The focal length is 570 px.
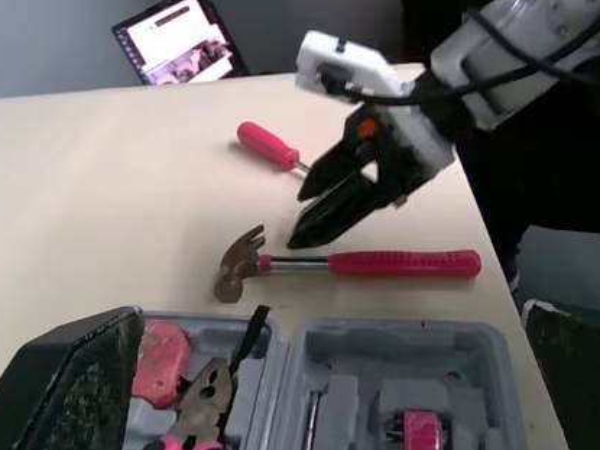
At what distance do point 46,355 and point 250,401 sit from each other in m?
0.23

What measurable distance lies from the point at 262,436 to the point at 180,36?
3.268 feet

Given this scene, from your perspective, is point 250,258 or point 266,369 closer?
point 266,369

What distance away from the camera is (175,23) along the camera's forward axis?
3.675 feet

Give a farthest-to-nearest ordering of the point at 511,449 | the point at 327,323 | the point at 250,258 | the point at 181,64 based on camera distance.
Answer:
the point at 181,64
the point at 250,258
the point at 327,323
the point at 511,449

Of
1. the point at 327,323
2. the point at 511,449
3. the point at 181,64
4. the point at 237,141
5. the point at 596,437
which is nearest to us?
the point at 596,437

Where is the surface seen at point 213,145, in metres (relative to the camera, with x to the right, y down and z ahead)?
(-0.087, -0.079, 0.577)

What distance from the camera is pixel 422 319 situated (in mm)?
345

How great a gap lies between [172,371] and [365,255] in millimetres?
150

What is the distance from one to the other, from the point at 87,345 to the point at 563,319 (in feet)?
0.24

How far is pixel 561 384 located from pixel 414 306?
268 mm

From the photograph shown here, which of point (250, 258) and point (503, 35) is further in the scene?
point (250, 258)

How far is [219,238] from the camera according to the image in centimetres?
44.0

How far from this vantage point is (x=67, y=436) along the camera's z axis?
0.215 ft

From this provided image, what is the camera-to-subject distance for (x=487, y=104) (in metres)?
0.32

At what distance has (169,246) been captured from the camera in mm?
438

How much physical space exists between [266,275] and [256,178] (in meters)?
0.14

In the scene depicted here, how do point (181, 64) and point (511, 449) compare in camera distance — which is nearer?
point (511, 449)

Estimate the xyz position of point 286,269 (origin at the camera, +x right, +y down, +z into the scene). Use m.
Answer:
(-0.009, 0.032, 0.398)

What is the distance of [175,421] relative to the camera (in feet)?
0.93

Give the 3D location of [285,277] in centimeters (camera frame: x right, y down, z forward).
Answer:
(-1.0, 3.6, 39.4)

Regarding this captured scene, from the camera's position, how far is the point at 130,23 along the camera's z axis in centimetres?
102.7

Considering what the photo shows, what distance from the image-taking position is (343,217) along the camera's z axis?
1.197ft
